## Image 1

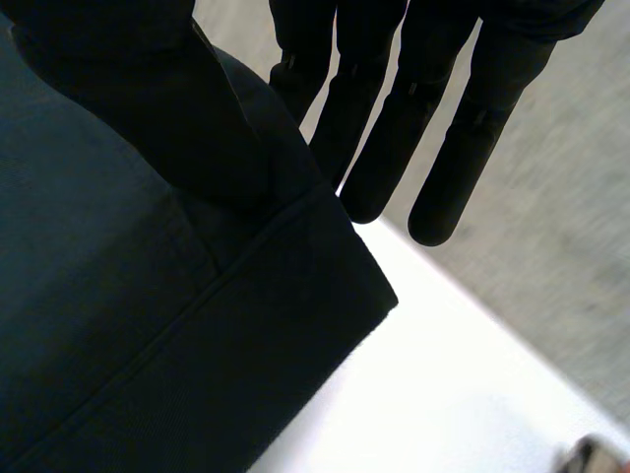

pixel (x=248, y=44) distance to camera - 31 inches
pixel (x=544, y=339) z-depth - 23 inches
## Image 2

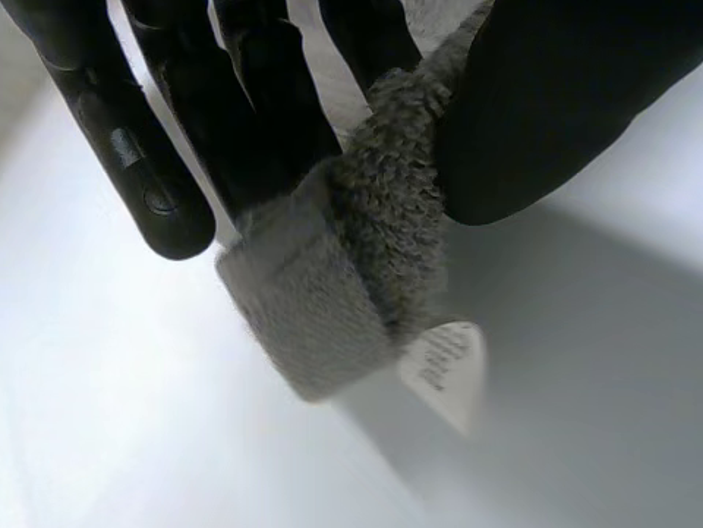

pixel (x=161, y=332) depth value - 11 inches
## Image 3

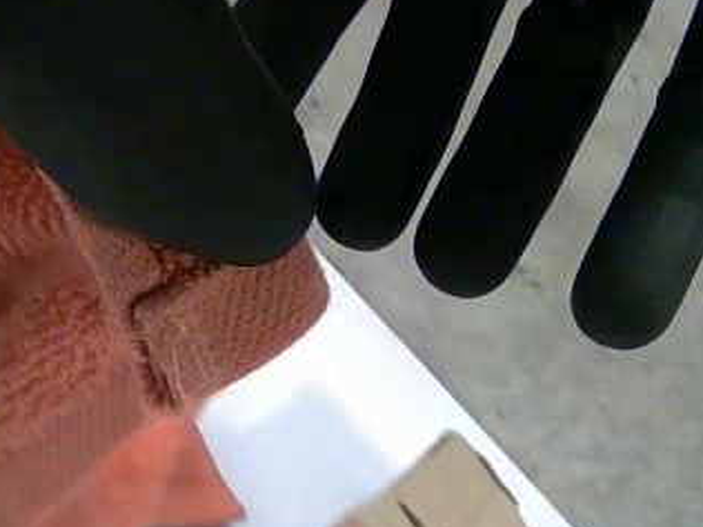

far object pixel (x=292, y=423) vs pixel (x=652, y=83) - Pixel (x=652, y=83)
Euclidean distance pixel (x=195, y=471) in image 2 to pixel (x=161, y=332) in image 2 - 3 inches
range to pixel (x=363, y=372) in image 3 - 24 inches
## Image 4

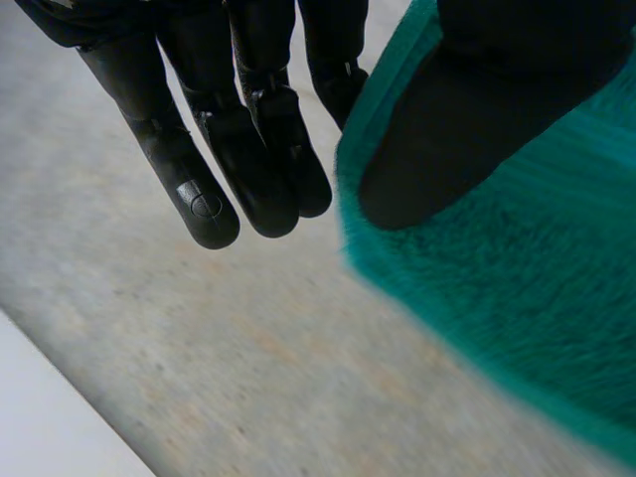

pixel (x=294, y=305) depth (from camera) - 20 inches
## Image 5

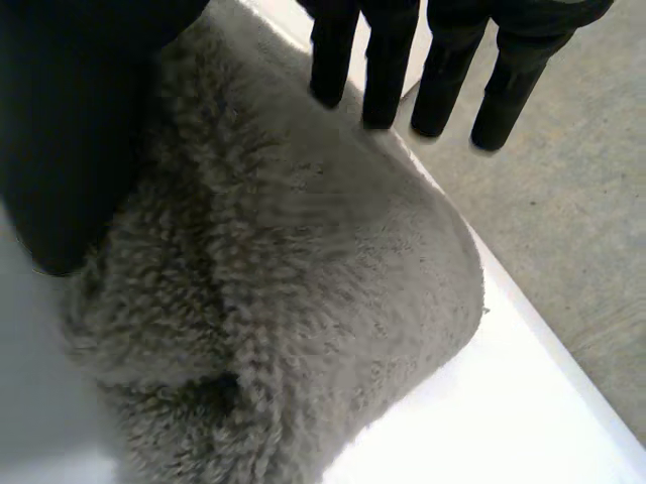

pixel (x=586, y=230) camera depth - 23 inches
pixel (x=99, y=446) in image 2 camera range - 11 inches
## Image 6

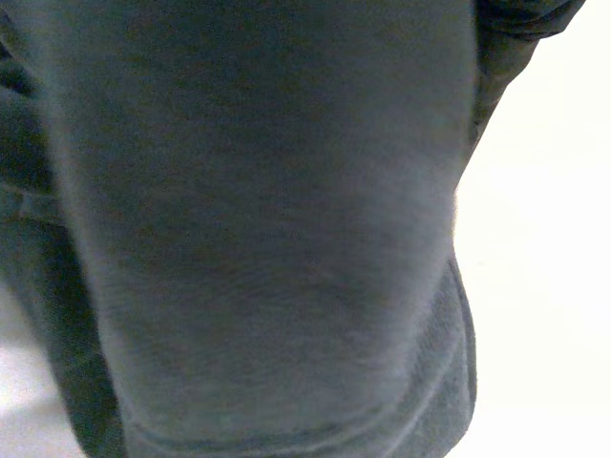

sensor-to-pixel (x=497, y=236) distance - 22 inches
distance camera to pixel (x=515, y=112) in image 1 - 22 inches
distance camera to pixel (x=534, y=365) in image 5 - 14 inches
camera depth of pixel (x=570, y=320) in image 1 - 22 inches
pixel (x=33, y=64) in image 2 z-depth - 24 inches
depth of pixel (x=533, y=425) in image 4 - 16 inches
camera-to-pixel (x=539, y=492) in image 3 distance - 28 inches
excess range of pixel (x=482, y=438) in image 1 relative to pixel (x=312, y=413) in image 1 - 3 inches
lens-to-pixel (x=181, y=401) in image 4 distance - 20 inches
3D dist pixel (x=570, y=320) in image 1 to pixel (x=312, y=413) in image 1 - 19 inches
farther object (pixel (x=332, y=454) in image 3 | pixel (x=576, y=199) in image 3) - Pixel (x=576, y=199) in image 3
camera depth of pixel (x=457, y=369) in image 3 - 28 inches
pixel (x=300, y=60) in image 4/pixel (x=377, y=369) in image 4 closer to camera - Pixel (x=377, y=369) in image 4
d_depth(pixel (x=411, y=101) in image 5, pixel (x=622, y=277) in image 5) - 11 inches
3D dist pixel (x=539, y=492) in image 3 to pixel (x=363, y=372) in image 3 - 8 inches
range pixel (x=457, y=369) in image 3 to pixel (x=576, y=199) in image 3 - 6 inches
